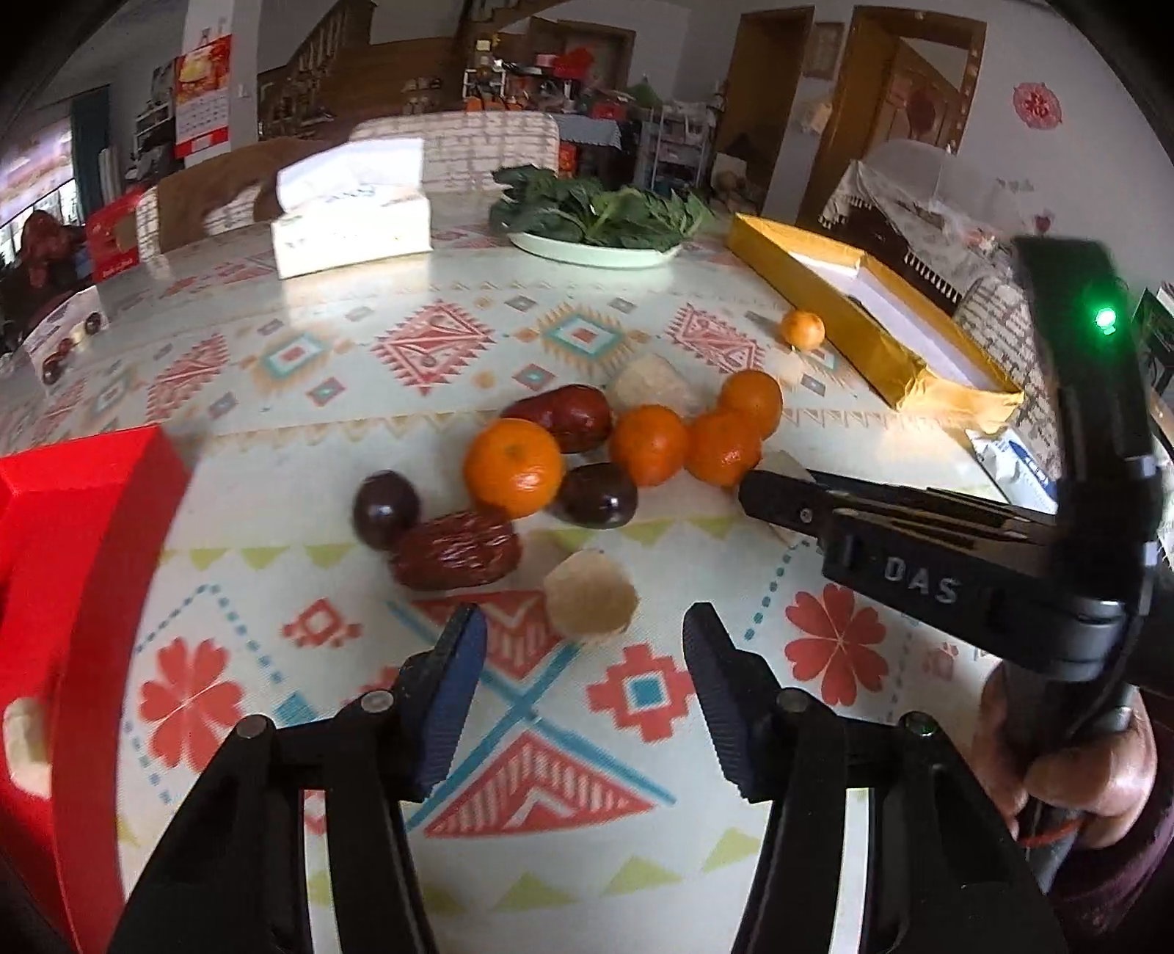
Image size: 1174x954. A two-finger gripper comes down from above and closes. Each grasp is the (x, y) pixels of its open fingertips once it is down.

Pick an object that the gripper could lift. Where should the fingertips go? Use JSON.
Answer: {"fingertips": [[513, 593], [657, 634]]}

